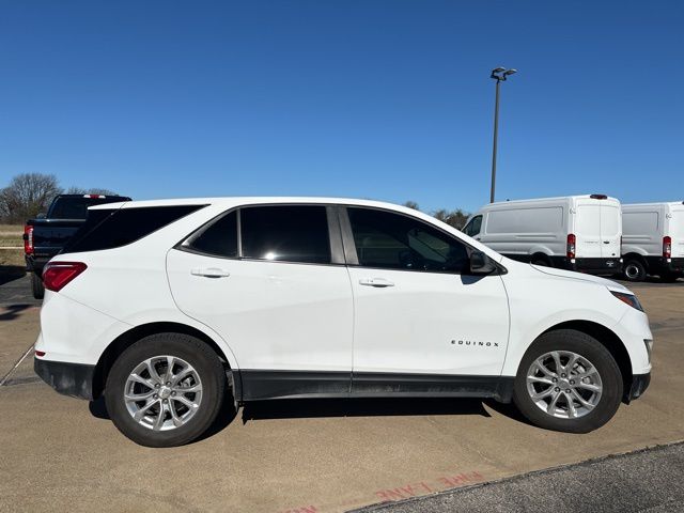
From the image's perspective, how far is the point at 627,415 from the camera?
13.4 ft

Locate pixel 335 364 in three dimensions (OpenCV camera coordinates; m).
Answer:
(-0.05, 0.76, 3.44)

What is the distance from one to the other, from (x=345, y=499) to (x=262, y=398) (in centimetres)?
94

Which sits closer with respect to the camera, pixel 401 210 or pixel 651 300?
pixel 401 210

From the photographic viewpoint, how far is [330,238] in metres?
3.57

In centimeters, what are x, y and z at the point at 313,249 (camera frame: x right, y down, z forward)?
(-20, -5, 353)

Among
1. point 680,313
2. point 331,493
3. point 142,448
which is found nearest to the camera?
point 331,493

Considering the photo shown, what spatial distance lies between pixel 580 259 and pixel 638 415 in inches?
370

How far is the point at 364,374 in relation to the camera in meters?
3.46

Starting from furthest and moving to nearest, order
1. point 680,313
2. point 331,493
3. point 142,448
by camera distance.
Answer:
1. point 680,313
2. point 142,448
3. point 331,493

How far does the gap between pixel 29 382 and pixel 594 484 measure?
16.0 ft

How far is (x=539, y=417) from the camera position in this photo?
3707 millimetres

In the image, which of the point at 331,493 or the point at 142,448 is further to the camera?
the point at 142,448

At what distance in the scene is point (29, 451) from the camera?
3314mm

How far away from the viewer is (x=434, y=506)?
8.98 ft

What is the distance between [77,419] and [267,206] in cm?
225

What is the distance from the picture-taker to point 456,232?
3.70 meters

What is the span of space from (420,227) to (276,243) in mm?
1092

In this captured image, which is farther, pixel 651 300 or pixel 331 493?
pixel 651 300

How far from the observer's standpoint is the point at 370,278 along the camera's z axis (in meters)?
3.46

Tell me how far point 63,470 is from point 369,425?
6.82 feet

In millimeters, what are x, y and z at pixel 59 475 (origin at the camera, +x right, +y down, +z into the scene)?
(-1739, 1345, 3023)

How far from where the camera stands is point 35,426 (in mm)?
3707
